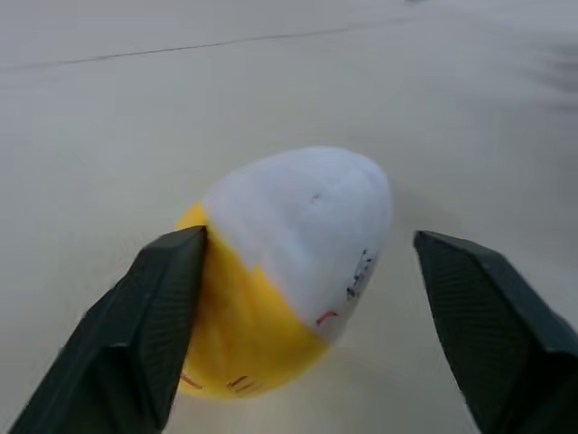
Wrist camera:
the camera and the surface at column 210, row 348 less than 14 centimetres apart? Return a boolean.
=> true
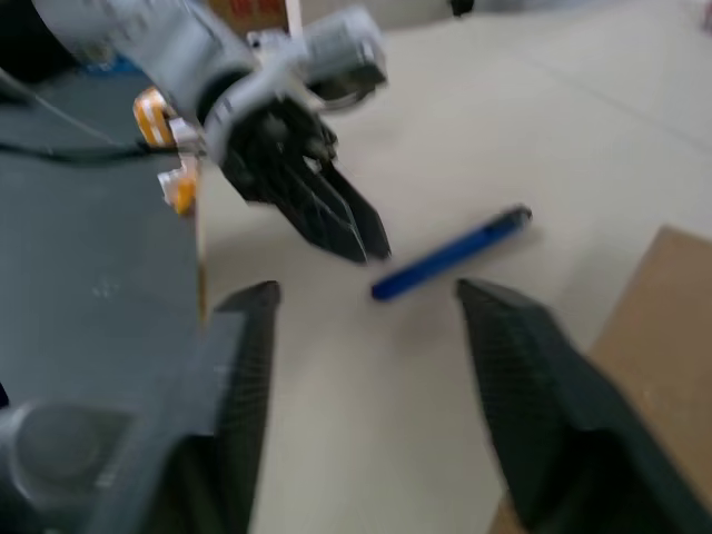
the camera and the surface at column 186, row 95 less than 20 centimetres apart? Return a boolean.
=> false
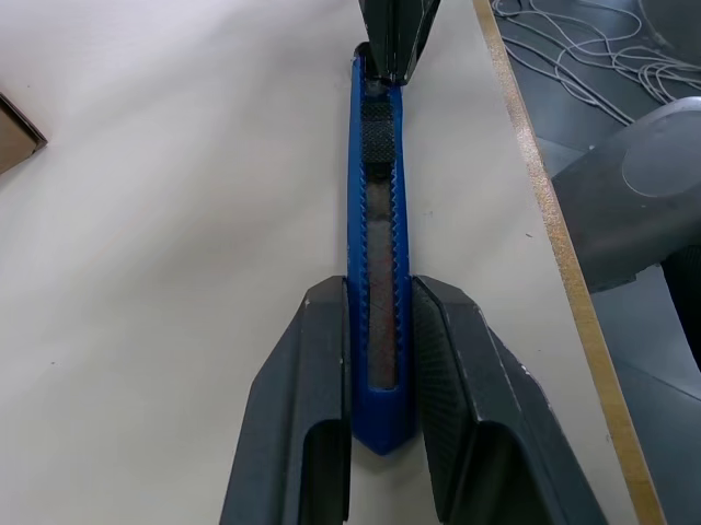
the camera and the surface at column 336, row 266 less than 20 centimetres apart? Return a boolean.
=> true
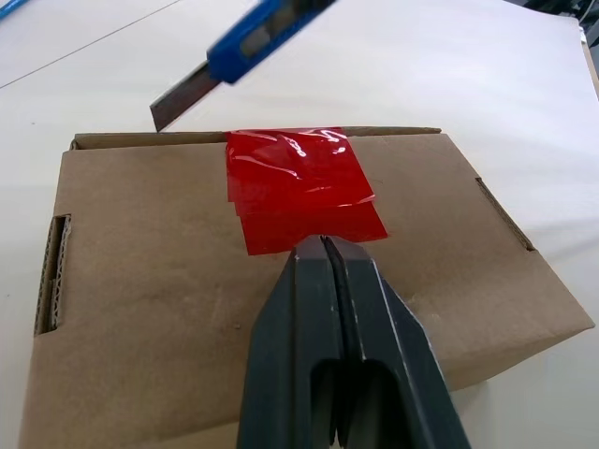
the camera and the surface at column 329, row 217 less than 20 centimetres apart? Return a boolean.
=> true
